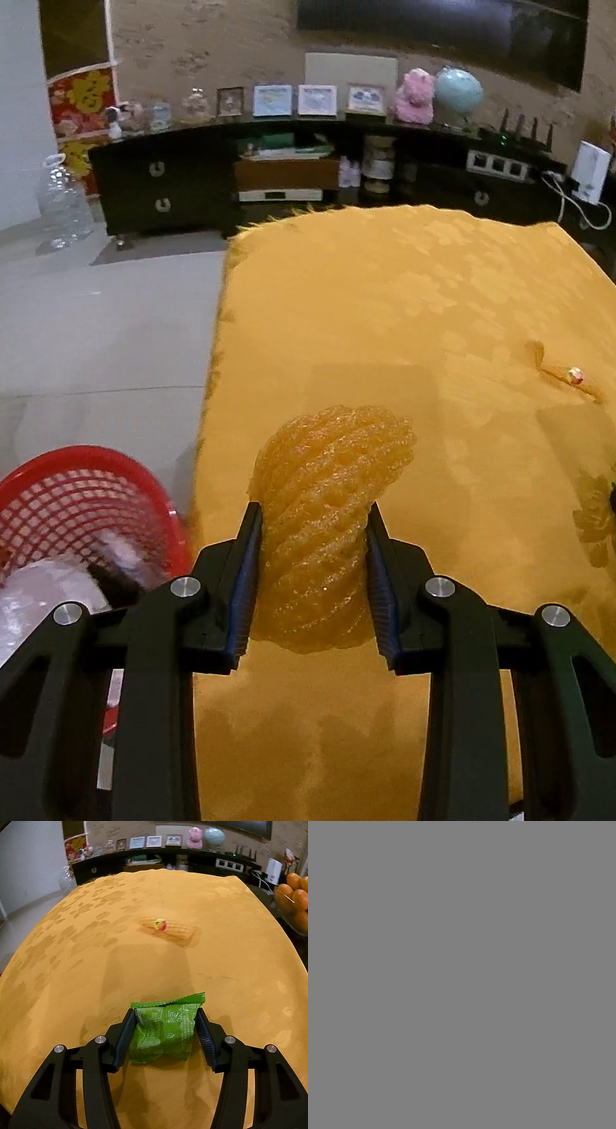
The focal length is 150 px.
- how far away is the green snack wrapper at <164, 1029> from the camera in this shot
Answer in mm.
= 95
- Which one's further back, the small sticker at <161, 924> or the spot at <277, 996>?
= small sticker at <161, 924>
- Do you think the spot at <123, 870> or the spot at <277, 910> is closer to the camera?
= spot at <277, 910>
